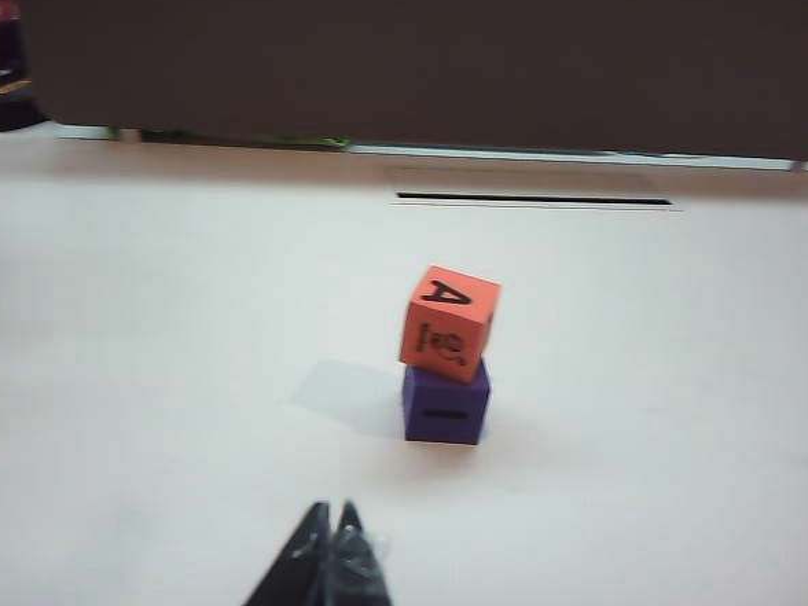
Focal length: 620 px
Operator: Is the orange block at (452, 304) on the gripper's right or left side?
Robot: right
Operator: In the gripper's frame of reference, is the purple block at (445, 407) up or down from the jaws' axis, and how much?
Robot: 0.193 m down
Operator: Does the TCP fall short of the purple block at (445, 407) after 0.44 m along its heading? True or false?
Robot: false
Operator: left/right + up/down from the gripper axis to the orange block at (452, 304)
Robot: 0.043 m right / 0.125 m down
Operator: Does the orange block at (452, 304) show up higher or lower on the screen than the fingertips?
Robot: higher
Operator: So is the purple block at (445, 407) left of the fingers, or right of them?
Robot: right
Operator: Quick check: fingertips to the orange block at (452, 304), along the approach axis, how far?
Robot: 0.270 m
